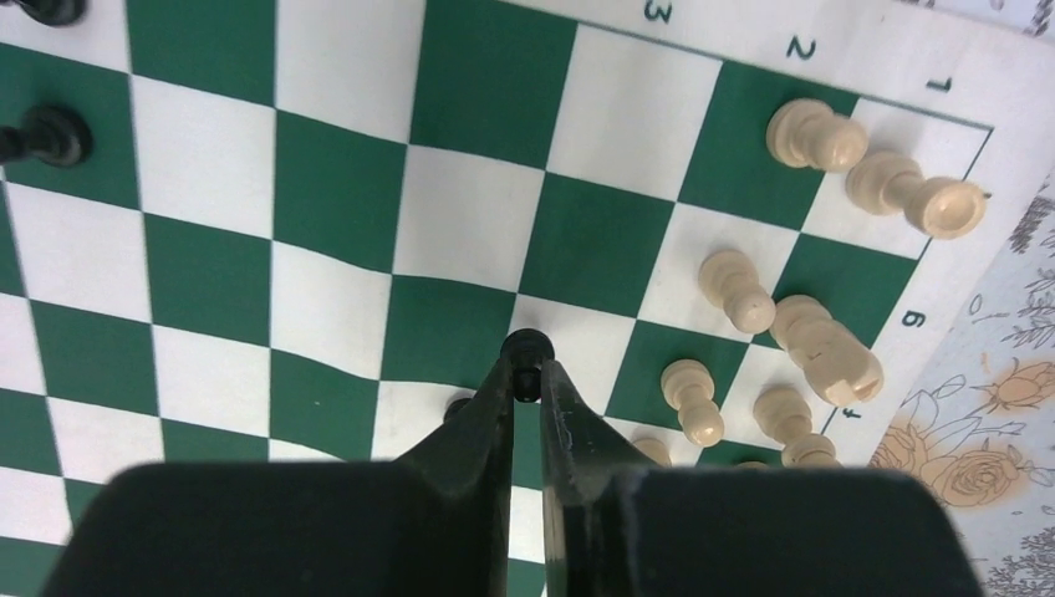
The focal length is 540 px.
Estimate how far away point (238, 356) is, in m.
0.172
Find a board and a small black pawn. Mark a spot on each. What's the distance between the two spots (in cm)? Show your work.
Board: pixel (390, 180), depth ~ 14.7 cm
Small black pawn: pixel (49, 137), depth ~ 13.7 cm
Offset in the image plane ~ 8.6 cm
Depth offset = 14.7 - 13.7 = 1.0 cm
Straight-line distance = sqrt(offset in the image plane**2 + depth offset**2) = sqrt(8.6**2 + 1.0**2) = 8.7 cm
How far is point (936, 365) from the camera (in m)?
0.170
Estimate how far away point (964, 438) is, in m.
0.182
